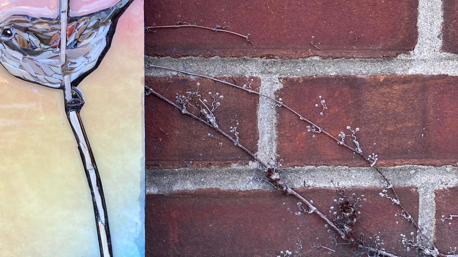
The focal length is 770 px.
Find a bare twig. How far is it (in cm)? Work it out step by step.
Position in the image: (318, 130)
Edges: (148, 64), (437, 251)
Span in the image = √((437 − 148)² + (251 − 64)²) = 344 px
Physical span ≈ 21.3 cm
Depth = focal length × physical span / span in the image = 770 × 21.3 / 344 = 47.7 cm
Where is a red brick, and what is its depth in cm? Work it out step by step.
Position in the image: (283, 10)
Edges: (145, 8), (417, 10)
Span in the image = √((417 − 145)² + (10 − 8)²) = 272 px
Physical span ≈ 16.5 cm
Depth = focal length × physical span / span in the image = 770 × 16.5 / 272 = 46.7 cm
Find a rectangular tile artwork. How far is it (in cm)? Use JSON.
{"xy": [54, 85], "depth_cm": 43.4}
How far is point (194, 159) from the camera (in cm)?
47.4
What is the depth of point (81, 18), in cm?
43.4
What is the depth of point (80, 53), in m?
0.435
